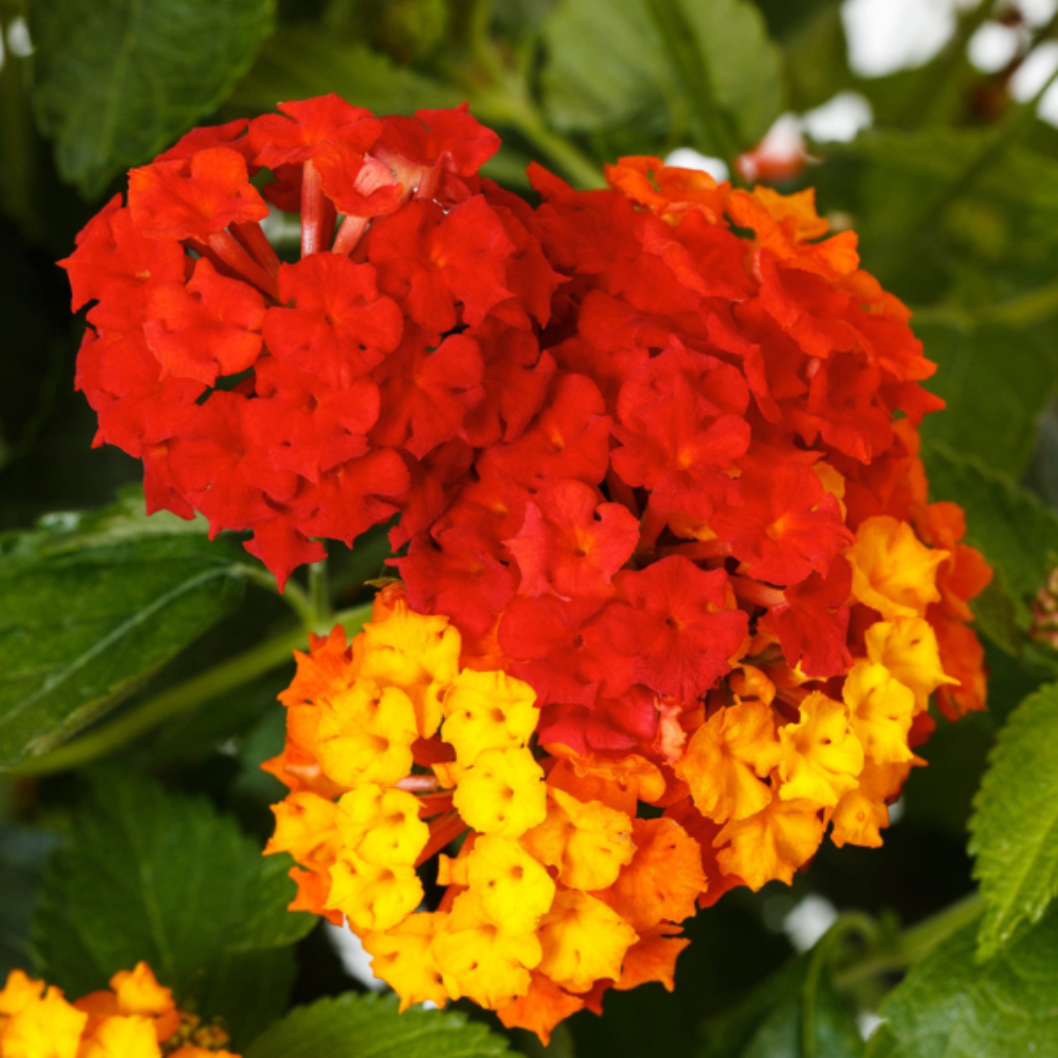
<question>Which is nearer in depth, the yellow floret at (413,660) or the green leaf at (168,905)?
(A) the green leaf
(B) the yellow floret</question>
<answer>(B)</answer>
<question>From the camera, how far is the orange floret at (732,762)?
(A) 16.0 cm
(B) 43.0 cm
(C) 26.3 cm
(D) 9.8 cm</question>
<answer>(D)</answer>
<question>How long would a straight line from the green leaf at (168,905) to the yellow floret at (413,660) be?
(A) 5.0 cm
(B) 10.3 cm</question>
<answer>(A)</answer>
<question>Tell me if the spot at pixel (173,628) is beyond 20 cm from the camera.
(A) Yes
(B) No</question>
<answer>(B)</answer>
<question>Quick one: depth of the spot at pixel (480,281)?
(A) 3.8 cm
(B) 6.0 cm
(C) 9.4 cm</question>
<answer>(C)</answer>
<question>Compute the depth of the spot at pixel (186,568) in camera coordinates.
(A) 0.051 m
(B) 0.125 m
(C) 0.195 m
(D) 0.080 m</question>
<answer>(B)</answer>
